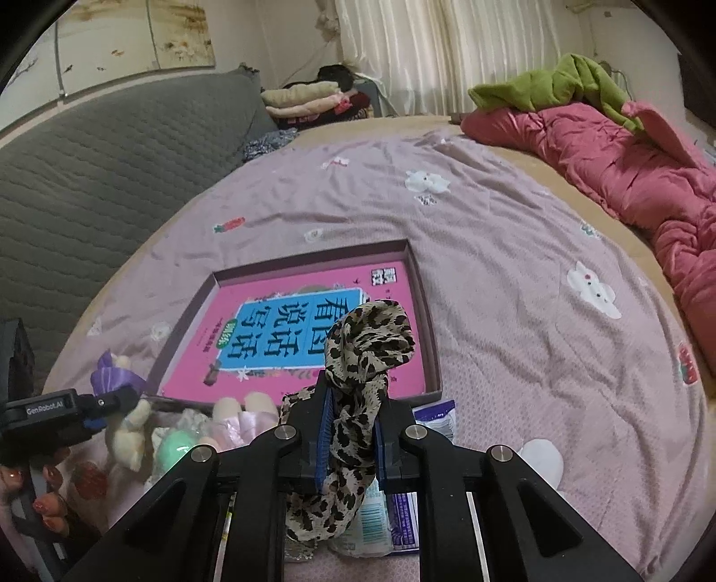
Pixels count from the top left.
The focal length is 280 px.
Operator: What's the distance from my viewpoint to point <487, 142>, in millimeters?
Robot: 761 mm.
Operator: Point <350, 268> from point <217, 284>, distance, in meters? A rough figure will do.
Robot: 0.21 m.
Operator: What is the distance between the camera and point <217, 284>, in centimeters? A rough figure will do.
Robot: 40 cm.
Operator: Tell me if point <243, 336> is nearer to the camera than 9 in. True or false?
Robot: False.
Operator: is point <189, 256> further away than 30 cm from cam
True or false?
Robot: True.
